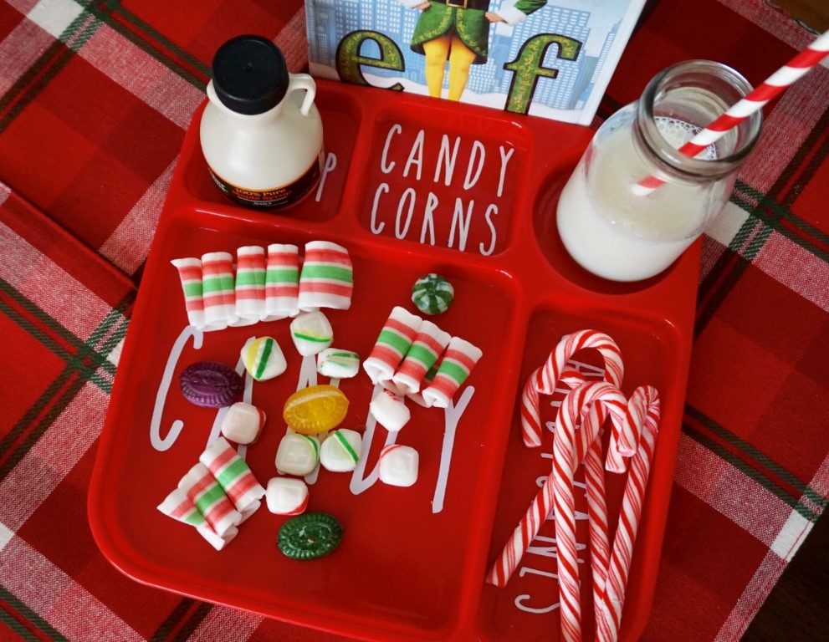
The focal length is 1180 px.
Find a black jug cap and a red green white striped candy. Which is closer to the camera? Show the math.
Black jug cap: pixel (249, 74), depth: about 44.9 cm
Red green white striped candy: pixel (250, 284), depth: about 49.6 cm
Depths: 44.9 < 49.6
Closer: black jug cap
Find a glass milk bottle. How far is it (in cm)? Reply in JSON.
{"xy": [650, 150], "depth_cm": 44.3}
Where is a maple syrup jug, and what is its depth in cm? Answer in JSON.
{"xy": [260, 125], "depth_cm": 46.5}
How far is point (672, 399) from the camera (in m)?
0.503
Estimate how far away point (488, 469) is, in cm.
49.0
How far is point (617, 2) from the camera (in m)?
0.458
